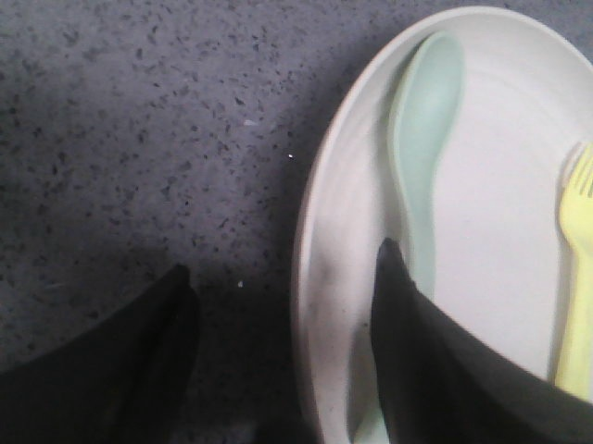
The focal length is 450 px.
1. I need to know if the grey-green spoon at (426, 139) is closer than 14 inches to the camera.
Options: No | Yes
Yes
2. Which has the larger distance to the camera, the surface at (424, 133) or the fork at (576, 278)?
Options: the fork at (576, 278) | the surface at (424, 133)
the fork at (576, 278)
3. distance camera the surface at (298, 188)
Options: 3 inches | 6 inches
6 inches
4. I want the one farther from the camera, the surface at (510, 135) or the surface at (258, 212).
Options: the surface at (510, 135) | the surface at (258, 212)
the surface at (510, 135)
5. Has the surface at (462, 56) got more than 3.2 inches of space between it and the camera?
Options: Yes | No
Yes
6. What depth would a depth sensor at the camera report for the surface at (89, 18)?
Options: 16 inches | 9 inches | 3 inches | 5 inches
5 inches
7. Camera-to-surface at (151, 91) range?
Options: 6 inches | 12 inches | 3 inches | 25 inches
6 inches
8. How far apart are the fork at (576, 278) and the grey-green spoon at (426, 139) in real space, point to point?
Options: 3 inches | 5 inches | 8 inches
5 inches
